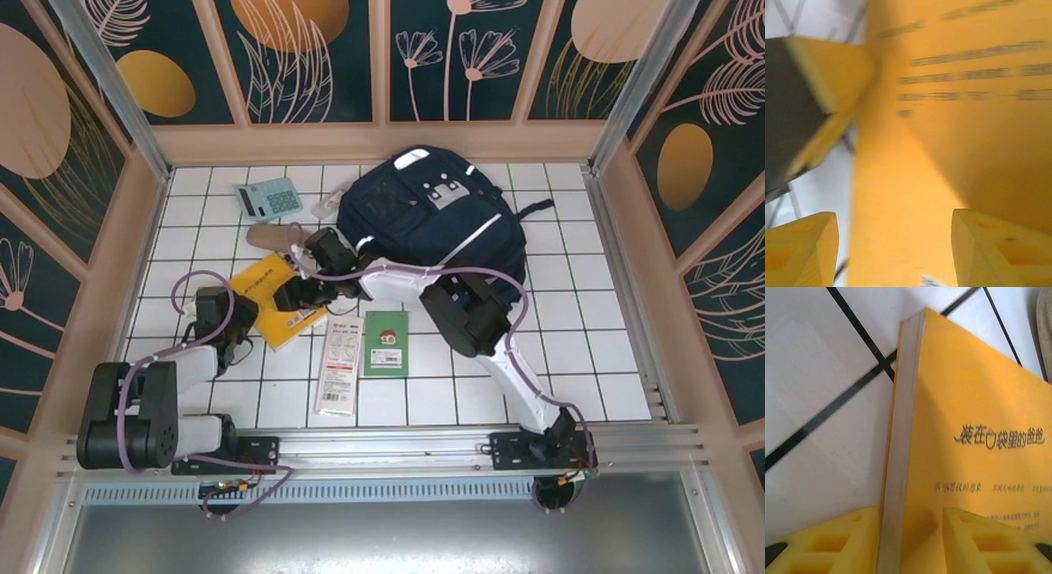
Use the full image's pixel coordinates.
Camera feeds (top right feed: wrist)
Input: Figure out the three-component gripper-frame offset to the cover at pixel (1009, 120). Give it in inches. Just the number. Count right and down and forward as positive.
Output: (+1.4, -1.2, +0.5)
